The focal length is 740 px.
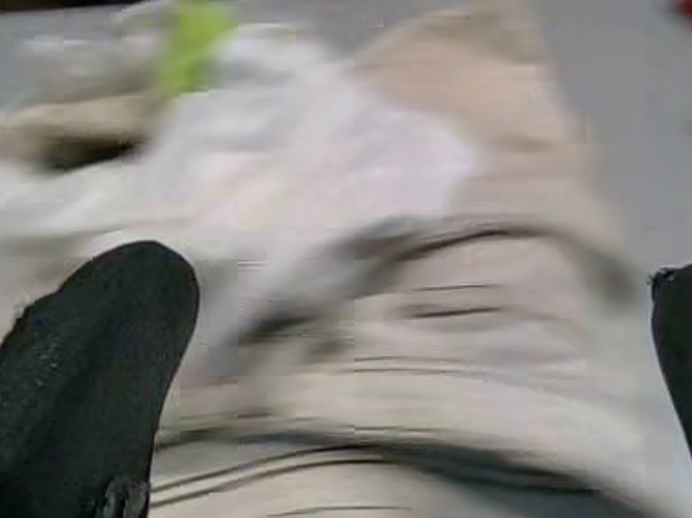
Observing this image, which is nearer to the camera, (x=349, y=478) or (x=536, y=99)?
(x=349, y=478)

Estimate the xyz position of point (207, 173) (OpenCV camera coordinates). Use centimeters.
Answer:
(-4.6, -2.9, 24.7)

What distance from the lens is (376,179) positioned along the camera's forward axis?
269mm

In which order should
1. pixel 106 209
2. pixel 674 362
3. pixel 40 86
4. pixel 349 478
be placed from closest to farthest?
pixel 674 362 → pixel 349 478 → pixel 106 209 → pixel 40 86

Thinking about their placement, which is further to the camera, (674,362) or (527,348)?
(527,348)

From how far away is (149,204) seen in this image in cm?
22.5

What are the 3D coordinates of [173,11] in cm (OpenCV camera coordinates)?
(-8.2, -11.8, 34.8)

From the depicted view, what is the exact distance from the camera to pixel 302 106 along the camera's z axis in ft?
0.966

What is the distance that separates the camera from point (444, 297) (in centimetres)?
21.8

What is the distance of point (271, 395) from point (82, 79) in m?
0.228

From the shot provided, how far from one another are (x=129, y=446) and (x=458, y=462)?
10.9cm

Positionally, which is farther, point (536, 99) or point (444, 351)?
point (536, 99)

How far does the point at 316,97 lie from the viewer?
0.997ft

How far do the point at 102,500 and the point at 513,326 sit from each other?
0.153 m

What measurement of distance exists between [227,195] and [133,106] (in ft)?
0.357

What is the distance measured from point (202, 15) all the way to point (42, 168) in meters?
0.101

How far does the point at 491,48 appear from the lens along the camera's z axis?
1.579 ft

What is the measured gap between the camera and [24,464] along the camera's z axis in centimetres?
6.1

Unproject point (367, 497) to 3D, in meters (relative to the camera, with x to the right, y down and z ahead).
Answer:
(0.005, 0.051, 0.161)

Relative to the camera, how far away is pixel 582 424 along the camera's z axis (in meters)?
0.184

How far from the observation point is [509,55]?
1.568 feet

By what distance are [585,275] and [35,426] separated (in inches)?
7.91

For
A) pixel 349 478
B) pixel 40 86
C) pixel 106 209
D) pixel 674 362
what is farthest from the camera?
pixel 40 86
